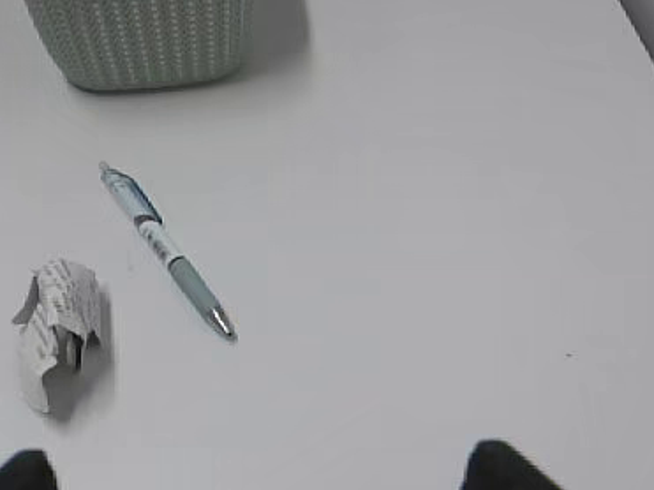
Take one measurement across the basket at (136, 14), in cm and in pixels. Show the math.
Real size ≈ 12.7 cm
Edges: (30, 15), (252, 15)
Size in pixels = 252 - 30 = 222 px
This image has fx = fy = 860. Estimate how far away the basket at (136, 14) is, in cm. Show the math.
Depth = focal length × real size / size in pixels = 860 × 12.7 / 222 = 49.2 cm
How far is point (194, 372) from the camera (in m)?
0.41
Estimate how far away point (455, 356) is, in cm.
41.0
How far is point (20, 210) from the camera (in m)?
0.48
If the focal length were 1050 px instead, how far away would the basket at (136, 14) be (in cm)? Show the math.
Depth = focal length × real size / size in pixels = 1050 × 12.7 / 222 = 60.1 cm
